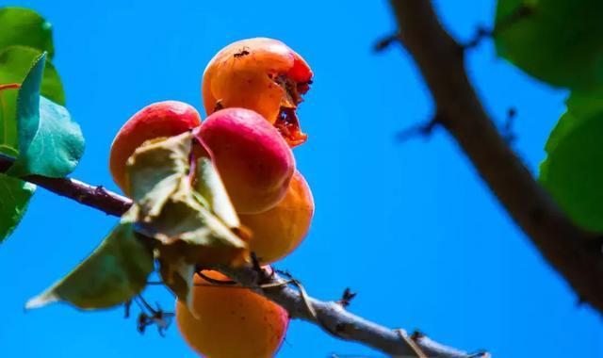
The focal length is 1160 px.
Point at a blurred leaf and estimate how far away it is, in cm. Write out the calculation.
Pixel: (179, 214)
Edge pixels: (149, 142), (188, 301)
Size in the image = sqrt((188 - 149)^2 + (301 - 142)^2) = 164 px
Physical size ≈ 5.5 cm
Depth = focal length * physical size / size in the image = 1160 * 5.5 / 164 = 38.9 cm
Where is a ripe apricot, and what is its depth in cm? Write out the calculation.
Pixel: (259, 83)
Edge pixels: (209, 62), (301, 100)
Size in the image = sqrt((301 - 209)^2 + (100 - 62)^2) = 100 px
Physical size ≈ 4.3 cm
Depth = focal length * physical size / size in the image = 1160 * 4.3 / 100 = 49.9 cm
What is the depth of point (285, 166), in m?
0.451
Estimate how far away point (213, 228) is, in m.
0.375
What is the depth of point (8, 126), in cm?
53.0
